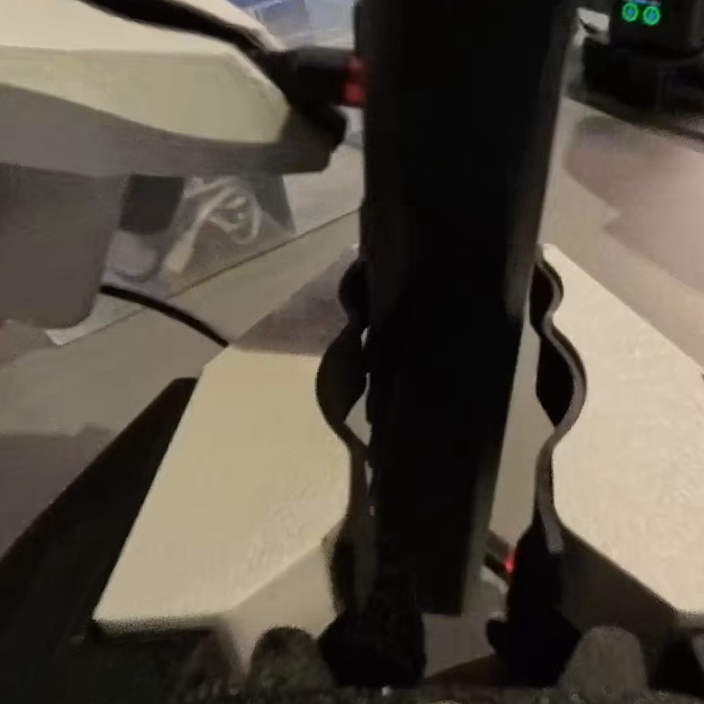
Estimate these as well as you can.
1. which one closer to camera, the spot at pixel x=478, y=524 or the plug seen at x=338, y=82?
The plug seen at x=338, y=82, by the look of it.
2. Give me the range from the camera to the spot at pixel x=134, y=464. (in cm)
The camera is 8.6cm from the spot at pixel x=134, y=464.
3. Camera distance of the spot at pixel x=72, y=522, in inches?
The depth is 3.2in.
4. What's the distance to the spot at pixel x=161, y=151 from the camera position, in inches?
3.8in from the camera.
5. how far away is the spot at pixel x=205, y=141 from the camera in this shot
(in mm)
Maybe 97mm.
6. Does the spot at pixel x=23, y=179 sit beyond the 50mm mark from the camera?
yes
